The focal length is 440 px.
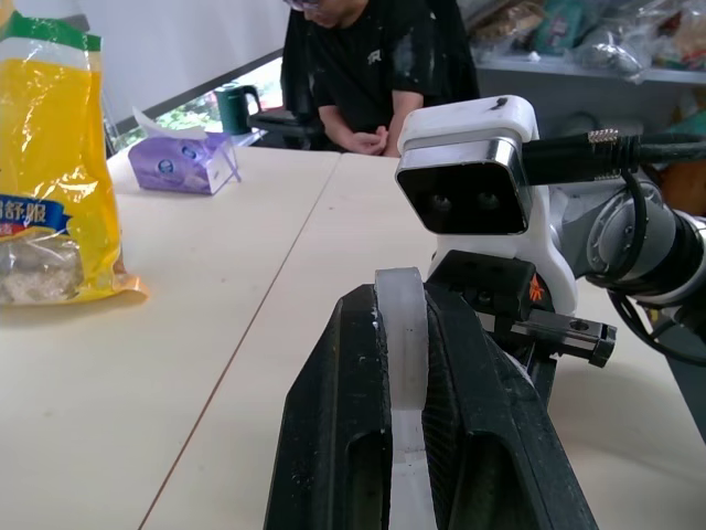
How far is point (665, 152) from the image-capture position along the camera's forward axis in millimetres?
131

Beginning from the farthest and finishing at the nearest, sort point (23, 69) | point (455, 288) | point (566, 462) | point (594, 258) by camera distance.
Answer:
point (23, 69)
point (594, 258)
point (455, 288)
point (566, 462)

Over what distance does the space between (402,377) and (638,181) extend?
8.07 inches

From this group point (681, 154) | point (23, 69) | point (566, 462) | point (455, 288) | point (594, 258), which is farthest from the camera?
point (23, 69)

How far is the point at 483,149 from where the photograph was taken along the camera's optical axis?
0.137 meters

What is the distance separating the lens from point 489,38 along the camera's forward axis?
134.4cm

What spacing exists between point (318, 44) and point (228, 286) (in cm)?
86.7

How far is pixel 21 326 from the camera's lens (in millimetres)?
412

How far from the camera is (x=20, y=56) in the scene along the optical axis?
0.364m

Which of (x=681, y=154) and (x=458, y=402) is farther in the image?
(x=681, y=154)

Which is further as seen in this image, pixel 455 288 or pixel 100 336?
pixel 100 336

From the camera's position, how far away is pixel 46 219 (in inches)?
15.50

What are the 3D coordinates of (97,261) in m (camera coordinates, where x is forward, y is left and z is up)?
(0.420, 0.249, 0.006)

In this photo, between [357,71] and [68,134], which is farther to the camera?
[357,71]

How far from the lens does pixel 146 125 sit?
613mm

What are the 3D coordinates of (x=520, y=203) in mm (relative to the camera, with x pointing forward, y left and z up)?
(144, -56, 21)

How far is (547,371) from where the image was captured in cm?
16.3

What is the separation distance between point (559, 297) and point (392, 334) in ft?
0.411

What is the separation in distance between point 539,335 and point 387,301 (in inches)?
3.74

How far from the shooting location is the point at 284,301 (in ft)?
1.463

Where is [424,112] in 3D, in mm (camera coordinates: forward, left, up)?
(158, -26, 57)

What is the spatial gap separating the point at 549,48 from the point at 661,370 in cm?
126.8

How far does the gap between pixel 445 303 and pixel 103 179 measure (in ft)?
1.385
